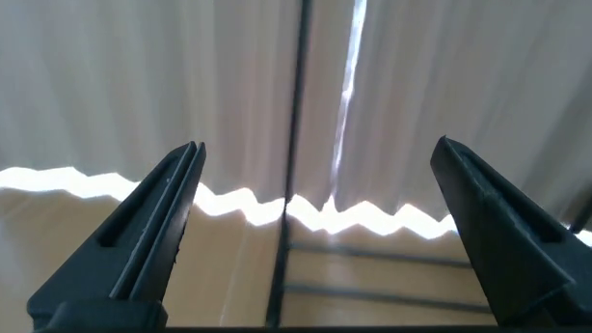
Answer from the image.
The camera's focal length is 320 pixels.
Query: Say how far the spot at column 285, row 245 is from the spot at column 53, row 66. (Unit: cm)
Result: About 90.0cm.
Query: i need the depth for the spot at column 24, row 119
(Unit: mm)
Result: That's 1063mm.
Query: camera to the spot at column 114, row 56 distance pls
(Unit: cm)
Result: Approximately 90.8cm.
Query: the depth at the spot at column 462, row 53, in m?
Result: Somewhere near 0.822m.
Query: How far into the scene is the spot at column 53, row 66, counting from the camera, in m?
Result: 0.947m from the camera.
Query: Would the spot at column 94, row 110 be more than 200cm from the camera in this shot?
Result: no
